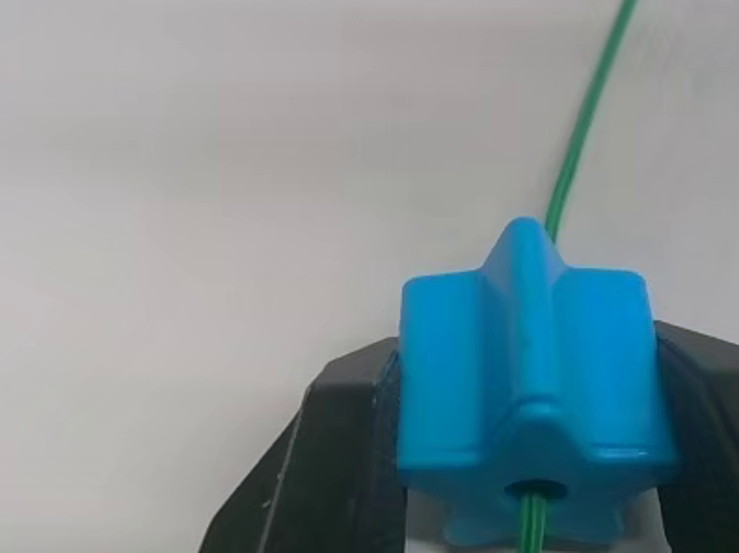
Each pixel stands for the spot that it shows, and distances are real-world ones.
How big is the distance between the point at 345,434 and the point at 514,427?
17 millimetres

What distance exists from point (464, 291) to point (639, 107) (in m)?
0.070

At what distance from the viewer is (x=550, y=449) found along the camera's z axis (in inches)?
2.90

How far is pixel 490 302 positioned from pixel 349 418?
0.025 m

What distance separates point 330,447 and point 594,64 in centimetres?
10.6

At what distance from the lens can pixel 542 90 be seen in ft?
0.467

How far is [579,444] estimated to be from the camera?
2.87 inches

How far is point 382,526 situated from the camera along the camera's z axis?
7.2 centimetres

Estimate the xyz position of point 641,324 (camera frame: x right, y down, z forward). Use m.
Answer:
(0.033, 0.006, 0.085)

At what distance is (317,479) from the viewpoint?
0.067 metres

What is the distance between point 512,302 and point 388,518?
2.7 centimetres

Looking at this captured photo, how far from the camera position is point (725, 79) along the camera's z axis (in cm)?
14.0

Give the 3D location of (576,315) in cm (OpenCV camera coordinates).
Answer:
(2.5, 0.5, 8.6)

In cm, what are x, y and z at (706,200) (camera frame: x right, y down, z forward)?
(6.0, -1.4, 12.5)

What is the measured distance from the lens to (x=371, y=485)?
68 millimetres

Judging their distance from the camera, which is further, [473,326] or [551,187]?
[551,187]

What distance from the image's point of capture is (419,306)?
94 mm

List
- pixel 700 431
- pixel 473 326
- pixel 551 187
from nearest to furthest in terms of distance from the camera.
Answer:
pixel 700 431 → pixel 473 326 → pixel 551 187

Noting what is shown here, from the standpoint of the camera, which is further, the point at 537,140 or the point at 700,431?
the point at 537,140

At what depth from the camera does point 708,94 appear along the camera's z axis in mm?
138

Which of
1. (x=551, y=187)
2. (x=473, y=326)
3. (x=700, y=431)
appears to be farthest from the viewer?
(x=551, y=187)
